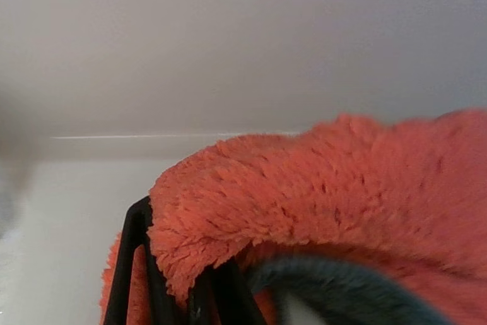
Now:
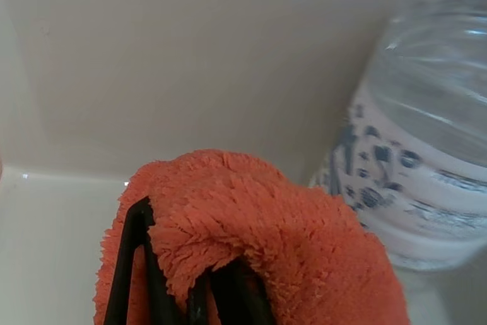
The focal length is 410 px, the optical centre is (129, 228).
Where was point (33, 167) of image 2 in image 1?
out of view
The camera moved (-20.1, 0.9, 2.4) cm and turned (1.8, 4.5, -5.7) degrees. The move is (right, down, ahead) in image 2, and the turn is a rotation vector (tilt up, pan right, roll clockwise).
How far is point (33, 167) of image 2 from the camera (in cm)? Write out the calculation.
Match in image 1: out of view, so can't triangulate
Depth ≈ 25.1 cm
